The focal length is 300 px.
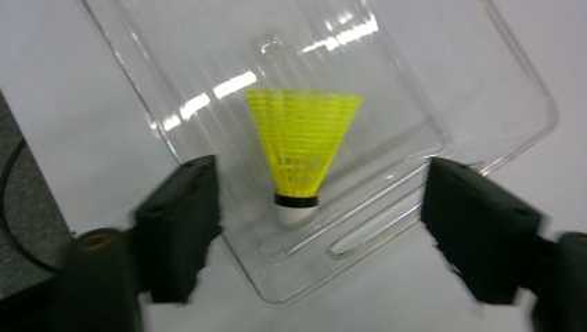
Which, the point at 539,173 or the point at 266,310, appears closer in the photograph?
the point at 266,310

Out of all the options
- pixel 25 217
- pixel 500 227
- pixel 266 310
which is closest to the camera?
pixel 500 227

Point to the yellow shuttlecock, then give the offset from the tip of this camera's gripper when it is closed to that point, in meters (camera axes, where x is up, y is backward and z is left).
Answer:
(301,148), offset (0.017, -0.047, 0.006)

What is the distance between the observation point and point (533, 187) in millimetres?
212

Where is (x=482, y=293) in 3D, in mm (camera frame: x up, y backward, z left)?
(-31, -73, -46)

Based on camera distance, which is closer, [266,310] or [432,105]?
[266,310]

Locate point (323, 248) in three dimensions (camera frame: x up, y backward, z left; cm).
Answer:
(-5.3, -19.6, -1.9)

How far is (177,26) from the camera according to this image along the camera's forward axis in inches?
7.87

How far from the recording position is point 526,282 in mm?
68

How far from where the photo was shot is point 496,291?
0.230 ft

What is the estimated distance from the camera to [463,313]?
0.201 metres

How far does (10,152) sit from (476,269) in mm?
1084

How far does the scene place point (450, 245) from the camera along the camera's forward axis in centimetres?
8.6

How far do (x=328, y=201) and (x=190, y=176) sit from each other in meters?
0.124

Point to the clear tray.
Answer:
[485,82]

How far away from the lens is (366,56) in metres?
0.209

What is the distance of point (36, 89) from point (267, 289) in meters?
0.196

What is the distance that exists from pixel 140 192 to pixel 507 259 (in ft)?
0.633

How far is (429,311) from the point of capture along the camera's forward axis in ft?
0.654
